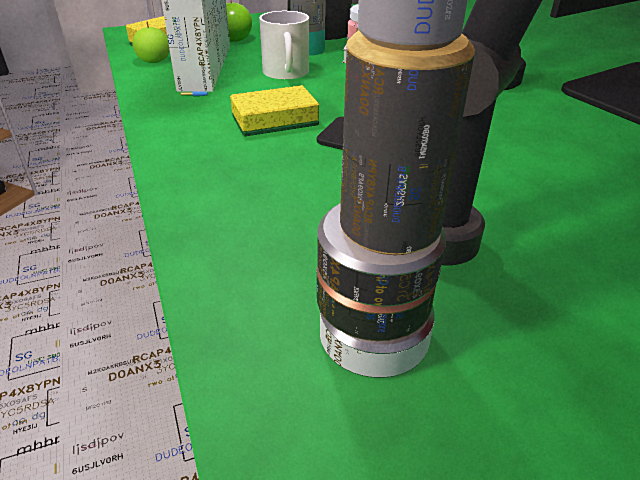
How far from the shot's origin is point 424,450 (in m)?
0.33

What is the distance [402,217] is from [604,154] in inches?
18.49

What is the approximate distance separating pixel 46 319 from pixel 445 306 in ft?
4.13

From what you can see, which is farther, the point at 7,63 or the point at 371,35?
the point at 7,63

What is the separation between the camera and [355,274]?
1.048ft

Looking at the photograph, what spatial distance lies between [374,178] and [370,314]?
0.10 m

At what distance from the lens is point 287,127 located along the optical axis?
2.254ft

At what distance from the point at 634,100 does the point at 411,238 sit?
629 mm

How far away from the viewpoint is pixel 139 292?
145.7 centimetres

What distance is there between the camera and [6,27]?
104.66 inches

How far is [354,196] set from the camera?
0.30 metres

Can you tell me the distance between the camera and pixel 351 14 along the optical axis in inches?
28.76

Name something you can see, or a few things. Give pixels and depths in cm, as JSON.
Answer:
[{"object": "mug", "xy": [285, 44], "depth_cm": 77.3}, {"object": "can", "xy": [400, 141], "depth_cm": 27.0}]

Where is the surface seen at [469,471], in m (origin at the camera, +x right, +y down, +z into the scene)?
(0.092, 0.143, 0.322)

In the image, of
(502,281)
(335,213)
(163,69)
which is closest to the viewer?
(335,213)

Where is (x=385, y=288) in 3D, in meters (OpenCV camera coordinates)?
(0.040, 0.030, 0.321)

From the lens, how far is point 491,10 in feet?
1.15

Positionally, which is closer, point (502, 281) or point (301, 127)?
point (502, 281)
